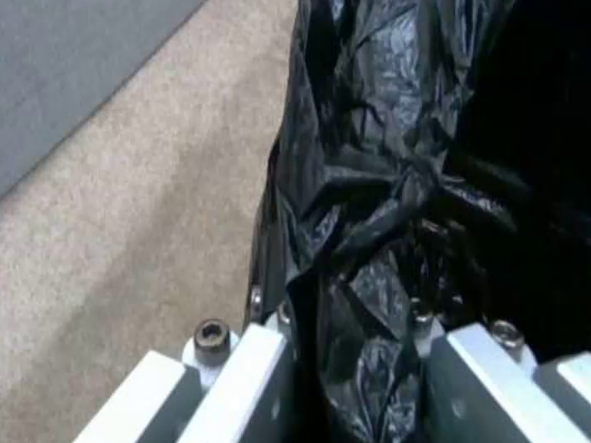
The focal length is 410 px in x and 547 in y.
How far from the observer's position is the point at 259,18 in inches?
26.15

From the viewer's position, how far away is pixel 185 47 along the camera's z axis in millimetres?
607

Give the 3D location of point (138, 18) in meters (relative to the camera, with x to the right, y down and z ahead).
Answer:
(-0.204, -0.199, 0.526)

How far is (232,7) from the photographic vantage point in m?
0.663

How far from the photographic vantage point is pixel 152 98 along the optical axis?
0.552 m

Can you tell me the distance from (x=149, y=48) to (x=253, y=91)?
152 millimetres

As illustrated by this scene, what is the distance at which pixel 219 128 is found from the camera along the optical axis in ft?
1.795

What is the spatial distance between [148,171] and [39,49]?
14.8 cm

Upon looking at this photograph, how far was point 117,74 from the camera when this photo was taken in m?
0.528

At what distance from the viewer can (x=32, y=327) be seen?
1.314 feet

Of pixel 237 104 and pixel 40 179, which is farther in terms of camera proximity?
pixel 237 104

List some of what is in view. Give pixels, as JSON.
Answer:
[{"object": "black bag", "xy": [409, 167]}]

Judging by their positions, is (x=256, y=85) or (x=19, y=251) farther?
(x=256, y=85)

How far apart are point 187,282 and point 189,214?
0.224 ft

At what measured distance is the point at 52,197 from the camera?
46.6 centimetres

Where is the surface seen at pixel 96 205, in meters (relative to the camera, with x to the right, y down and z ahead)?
(-0.230, -0.014, 0.469)

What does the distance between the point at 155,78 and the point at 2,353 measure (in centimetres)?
31.9

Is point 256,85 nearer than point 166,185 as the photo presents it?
No
